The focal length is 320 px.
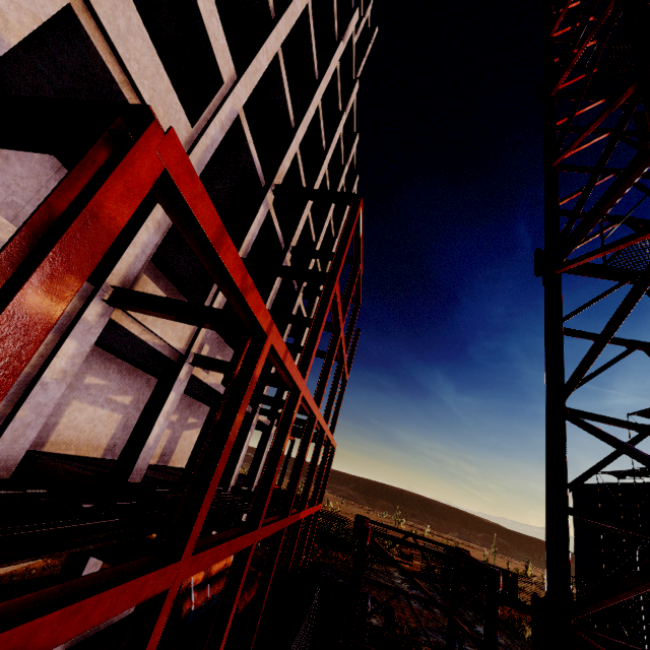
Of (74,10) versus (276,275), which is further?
(276,275)

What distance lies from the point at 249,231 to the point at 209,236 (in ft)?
30.9

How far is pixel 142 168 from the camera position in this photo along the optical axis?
271 centimetres

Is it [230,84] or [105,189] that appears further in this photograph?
[230,84]

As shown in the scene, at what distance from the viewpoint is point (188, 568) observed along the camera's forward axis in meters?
5.00

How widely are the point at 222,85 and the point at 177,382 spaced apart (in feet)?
29.8

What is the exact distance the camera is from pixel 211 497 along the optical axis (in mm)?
5285

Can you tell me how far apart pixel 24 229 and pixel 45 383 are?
5.39 meters

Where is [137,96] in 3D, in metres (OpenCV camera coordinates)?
(-4.15, -5.05, 7.20)

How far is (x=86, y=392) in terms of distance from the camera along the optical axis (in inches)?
471

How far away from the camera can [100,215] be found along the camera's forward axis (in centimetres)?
243

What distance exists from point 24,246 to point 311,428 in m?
12.1

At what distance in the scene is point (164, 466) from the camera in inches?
666

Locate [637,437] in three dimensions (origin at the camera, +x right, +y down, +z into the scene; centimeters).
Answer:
(407, 146, 424)

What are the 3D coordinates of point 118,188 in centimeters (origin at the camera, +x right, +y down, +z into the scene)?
(-161, -106, 253)

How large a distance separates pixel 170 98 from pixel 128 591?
963 cm

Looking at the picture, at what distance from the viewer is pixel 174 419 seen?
17.5 meters

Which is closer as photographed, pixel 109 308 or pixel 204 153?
pixel 109 308

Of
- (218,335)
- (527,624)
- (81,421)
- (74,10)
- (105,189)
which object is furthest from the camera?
(527,624)

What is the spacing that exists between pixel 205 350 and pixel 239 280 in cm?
1571

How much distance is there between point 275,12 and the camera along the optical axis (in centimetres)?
1202

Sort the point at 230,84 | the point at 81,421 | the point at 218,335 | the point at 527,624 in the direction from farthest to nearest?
the point at 527,624
the point at 218,335
the point at 81,421
the point at 230,84

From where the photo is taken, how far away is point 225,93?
32.4 feet
